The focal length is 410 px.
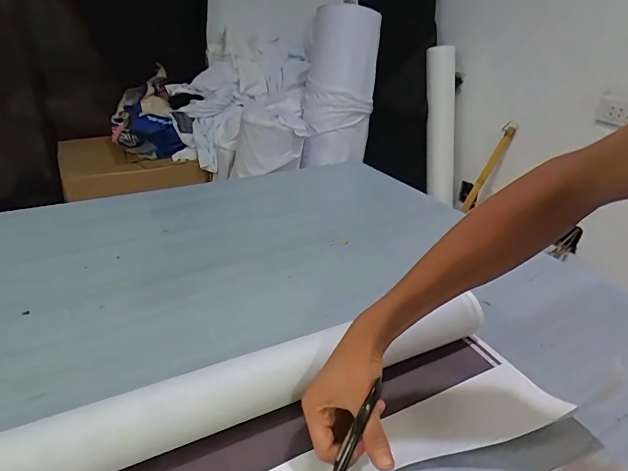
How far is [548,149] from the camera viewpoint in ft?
4.879

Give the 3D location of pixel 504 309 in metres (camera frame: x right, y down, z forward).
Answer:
(0.284, 0.111, 0.626)

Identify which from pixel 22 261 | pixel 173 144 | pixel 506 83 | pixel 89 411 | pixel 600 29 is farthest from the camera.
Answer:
pixel 173 144

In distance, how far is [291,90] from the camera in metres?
1.818

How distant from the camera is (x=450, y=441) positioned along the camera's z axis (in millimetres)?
418

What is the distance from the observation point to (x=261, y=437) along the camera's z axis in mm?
419

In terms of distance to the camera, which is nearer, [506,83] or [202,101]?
[506,83]

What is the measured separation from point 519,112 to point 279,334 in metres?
1.328

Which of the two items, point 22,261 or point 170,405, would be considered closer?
point 170,405

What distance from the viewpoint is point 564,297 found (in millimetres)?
650

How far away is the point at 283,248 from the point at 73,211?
1.379 feet

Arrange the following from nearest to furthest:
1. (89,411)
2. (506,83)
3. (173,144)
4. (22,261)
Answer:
(89,411) → (22,261) → (506,83) → (173,144)

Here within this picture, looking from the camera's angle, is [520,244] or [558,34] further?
[558,34]

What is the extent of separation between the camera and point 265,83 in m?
1.845

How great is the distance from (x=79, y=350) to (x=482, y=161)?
5.264 ft

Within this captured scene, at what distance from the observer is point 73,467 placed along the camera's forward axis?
342 millimetres

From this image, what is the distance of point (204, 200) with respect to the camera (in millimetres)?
905

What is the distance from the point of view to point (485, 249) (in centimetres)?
39.4

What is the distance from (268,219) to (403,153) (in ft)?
3.252

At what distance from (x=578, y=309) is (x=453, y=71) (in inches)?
50.43

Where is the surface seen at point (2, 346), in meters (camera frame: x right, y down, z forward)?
(-0.401, 0.142, 0.508)

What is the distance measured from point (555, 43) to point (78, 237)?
1.462 metres

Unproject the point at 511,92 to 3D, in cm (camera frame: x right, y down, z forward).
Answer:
(68.1, -49.5, 145.2)
